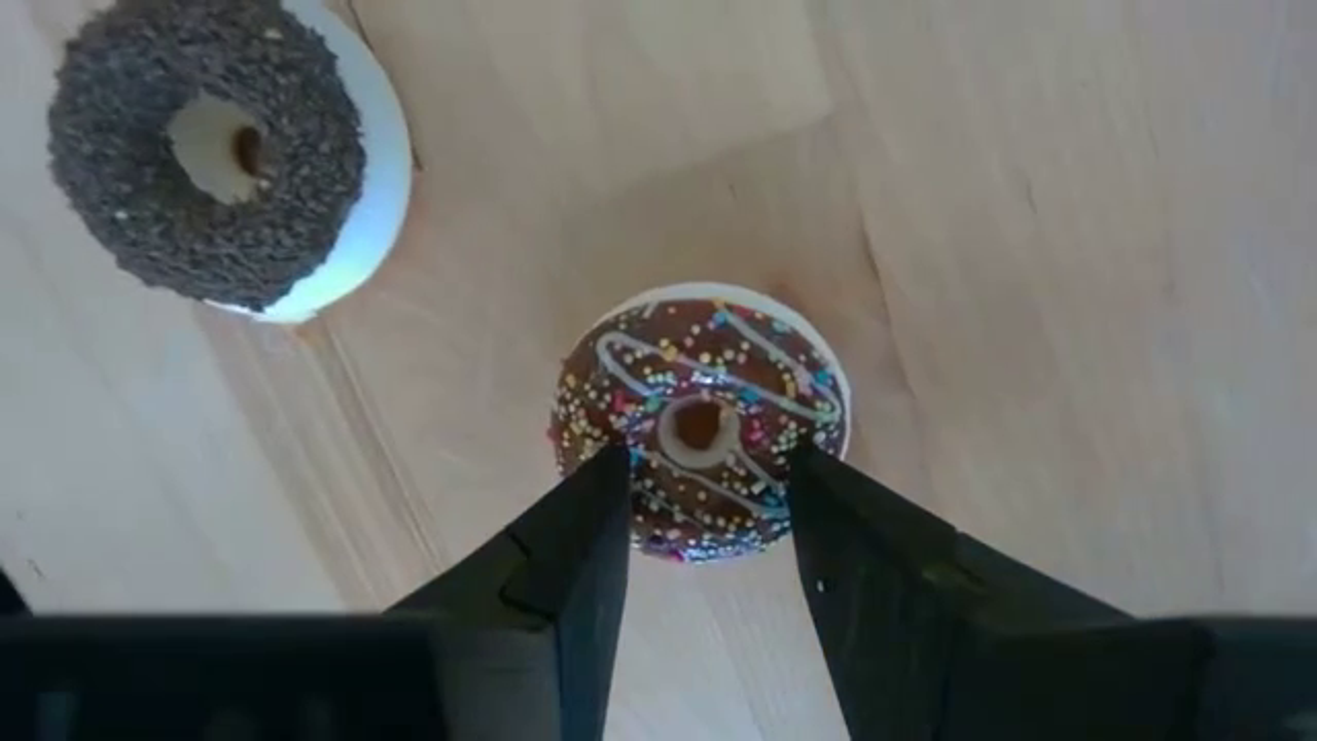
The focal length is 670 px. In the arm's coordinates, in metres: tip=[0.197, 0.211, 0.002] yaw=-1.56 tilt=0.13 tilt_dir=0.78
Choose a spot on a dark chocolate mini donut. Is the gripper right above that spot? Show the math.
Dark chocolate mini donut: pixel (702, 379)
Going straight down, the gripper lands at: (723, 485)
Offset right in the image ≈ -0.003 m
Offset up in the image ≈ 0.020 m
Image right, in the arm's axes = (cos(yaw), sin(yaw)) = (cos(-1.56), sin(-1.56)) = (0.011, -1.000)
Image up, in the arm's axes = (-sin(yaw), cos(yaw)) = (1.000, 0.011)
Move = offset right × image right + offset up × image up = -0.003 × (0.011, -1.000) + 0.020 × (1.000, 0.011) = (0.020, 0.003) m
Target = tip + move = (0.197, 0.211) + (0.020, 0.003) = (0.217, 0.214) m
Length of the move = √(0.020² + 0.003²) = 0.02022 m
Lined up (within 0.02 m)? 0.02022 ≥ 0.02, so no
